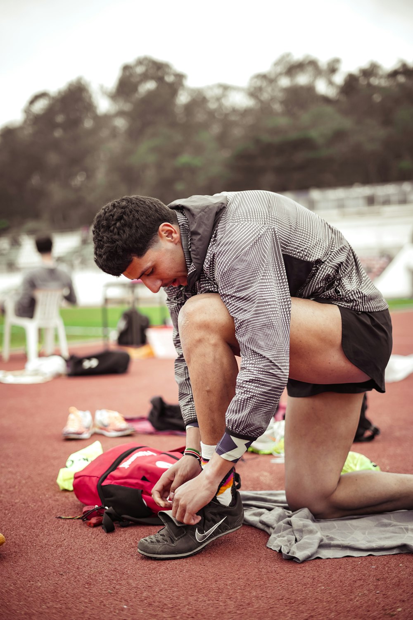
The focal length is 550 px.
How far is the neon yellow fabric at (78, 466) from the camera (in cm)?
331.4
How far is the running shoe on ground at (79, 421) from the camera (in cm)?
446.1
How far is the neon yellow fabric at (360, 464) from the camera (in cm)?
323.0
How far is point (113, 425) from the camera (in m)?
4.574
